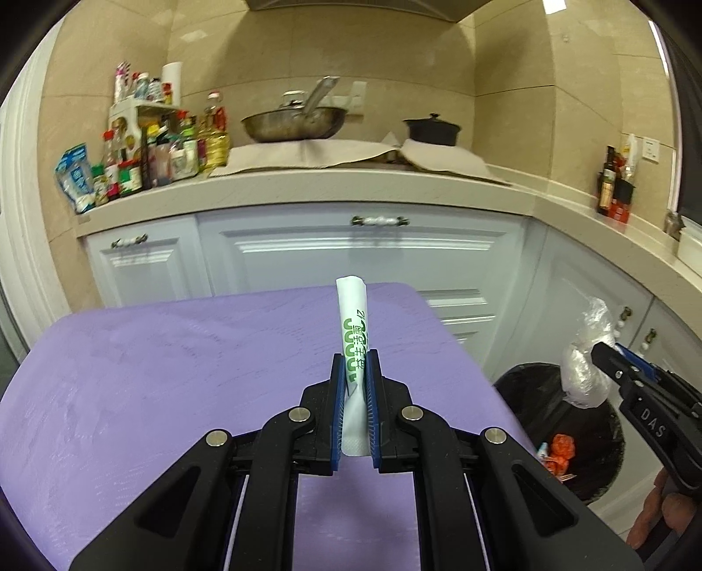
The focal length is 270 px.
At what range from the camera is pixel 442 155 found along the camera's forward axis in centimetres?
63.5

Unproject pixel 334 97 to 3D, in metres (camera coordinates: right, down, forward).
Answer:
(-0.076, -0.716, 0.785)

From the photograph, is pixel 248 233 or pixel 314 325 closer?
pixel 314 325

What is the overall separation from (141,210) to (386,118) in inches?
36.24

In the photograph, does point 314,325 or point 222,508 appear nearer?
point 222,508

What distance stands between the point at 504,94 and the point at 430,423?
3.696ft

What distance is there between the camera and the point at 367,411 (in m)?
0.10

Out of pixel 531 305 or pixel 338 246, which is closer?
pixel 338 246

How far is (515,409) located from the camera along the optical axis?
16.26 inches

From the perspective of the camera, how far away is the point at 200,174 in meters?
0.63

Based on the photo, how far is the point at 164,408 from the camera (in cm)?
21.4

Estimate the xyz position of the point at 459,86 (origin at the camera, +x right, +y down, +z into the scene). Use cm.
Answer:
(45.0, -90.1, 83.7)

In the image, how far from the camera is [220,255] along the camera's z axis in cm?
54.9

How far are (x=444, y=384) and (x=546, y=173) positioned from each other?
746mm

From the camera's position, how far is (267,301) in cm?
39.7

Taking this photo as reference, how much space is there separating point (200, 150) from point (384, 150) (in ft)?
1.88

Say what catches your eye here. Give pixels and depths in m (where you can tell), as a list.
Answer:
- bin (527,395): 0.403 m
- bag (584,356)
- purple table (154,378): 0.246 m
- black pot (432,130): 0.682 m
- wok (292,123): 0.572 m

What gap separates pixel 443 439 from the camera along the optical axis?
6.4 centimetres
